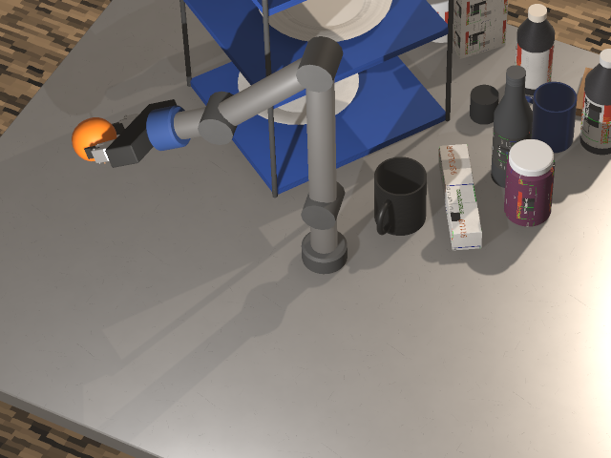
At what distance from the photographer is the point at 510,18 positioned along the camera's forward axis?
4.992 meters

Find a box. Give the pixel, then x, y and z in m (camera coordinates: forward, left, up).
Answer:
(460, 197), at (3.621, -0.241, 0.050)

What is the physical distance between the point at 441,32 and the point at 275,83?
416mm

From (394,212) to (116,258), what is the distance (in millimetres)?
436

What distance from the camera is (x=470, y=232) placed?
11.722 feet

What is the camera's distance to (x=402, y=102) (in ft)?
12.452

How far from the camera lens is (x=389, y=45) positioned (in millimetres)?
3606

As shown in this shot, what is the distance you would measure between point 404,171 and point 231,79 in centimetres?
38.2

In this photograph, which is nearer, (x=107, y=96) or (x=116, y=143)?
(x=116, y=143)

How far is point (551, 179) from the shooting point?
3.565 m

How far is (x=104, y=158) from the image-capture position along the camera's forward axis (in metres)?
3.467

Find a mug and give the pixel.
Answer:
(400,197)

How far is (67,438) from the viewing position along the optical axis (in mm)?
4292

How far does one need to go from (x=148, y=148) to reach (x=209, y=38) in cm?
51.6

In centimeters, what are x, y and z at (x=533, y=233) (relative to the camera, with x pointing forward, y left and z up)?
(362.1, -35.4, -0.7)

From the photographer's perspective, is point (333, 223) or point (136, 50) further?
point (136, 50)

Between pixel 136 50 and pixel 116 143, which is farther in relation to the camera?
pixel 136 50

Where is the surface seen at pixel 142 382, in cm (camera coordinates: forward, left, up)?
(344.9, 24.1, -22.7)

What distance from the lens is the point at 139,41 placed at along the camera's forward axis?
3.922m
